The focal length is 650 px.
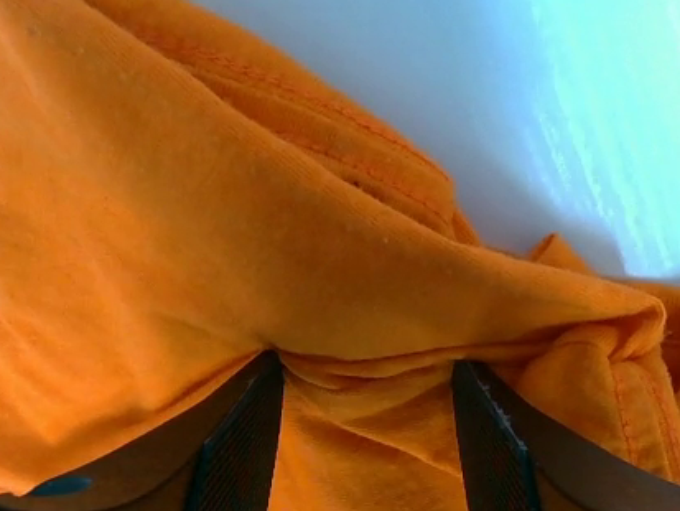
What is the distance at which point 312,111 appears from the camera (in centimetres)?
12.9

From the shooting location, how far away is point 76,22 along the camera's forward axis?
0.125 meters

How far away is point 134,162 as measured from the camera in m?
0.132

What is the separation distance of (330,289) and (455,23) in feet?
0.185

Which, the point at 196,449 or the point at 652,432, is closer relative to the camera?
the point at 196,449

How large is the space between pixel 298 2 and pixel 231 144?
0.029 m

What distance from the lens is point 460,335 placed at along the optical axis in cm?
13.4

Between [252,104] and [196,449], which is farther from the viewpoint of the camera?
[252,104]

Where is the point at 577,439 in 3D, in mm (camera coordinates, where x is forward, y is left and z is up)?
(90, -34, -26)

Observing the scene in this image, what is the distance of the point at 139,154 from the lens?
13.2 centimetres

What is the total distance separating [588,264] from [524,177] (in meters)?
0.024

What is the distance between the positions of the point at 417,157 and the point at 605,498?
0.257ft

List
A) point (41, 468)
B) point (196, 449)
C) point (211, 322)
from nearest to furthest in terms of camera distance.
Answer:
point (196, 449), point (211, 322), point (41, 468)

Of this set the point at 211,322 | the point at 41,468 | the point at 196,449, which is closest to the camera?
the point at 196,449

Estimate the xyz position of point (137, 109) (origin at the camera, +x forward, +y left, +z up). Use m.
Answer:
(0.128, 0.039, 0.028)

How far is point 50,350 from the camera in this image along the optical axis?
166mm

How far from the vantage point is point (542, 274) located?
125 millimetres

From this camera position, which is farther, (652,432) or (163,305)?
(163,305)

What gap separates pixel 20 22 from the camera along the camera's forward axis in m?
0.125

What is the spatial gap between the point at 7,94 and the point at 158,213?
39 millimetres

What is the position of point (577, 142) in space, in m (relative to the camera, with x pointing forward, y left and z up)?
(0.120, -0.045, 0.021)

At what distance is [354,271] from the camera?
131 mm

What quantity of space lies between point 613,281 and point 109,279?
112 mm
